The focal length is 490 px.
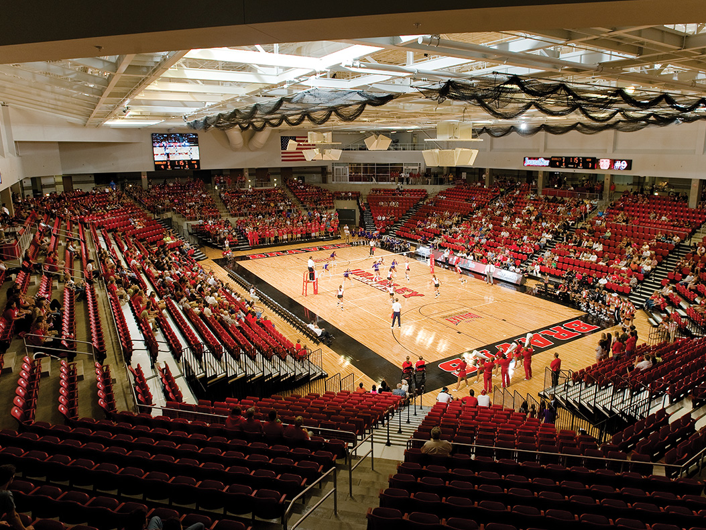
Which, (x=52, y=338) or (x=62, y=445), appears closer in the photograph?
(x=62, y=445)

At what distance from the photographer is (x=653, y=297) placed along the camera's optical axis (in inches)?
711

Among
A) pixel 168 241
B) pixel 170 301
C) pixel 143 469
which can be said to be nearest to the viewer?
pixel 143 469

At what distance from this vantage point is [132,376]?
976 centimetres

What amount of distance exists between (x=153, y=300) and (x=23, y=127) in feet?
59.3

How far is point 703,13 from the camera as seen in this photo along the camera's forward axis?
97.8 inches

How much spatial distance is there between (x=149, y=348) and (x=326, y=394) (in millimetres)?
4142

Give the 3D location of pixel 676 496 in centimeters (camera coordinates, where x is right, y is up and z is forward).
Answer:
(382, -274, 549)

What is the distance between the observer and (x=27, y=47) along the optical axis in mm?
3442

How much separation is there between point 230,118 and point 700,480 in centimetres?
1641

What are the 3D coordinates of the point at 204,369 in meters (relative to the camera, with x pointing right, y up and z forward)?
(-3.30, -2.33, 11.21)

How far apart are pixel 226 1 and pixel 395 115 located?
18.9m

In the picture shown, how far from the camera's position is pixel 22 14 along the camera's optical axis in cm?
330

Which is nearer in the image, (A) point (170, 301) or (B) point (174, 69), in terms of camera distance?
(B) point (174, 69)

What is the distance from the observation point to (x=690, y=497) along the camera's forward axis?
537 centimetres

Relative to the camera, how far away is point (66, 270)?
1563 cm

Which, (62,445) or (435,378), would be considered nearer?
(62,445)

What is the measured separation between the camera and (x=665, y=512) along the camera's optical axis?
195 inches

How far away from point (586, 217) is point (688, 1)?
2756cm

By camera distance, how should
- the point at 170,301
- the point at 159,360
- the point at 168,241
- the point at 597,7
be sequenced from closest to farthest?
the point at 597,7, the point at 159,360, the point at 170,301, the point at 168,241

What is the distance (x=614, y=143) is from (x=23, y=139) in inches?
1249

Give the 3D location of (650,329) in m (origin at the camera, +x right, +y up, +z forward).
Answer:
(10.36, -2.24, 16.29)

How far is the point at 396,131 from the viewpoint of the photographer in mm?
40618
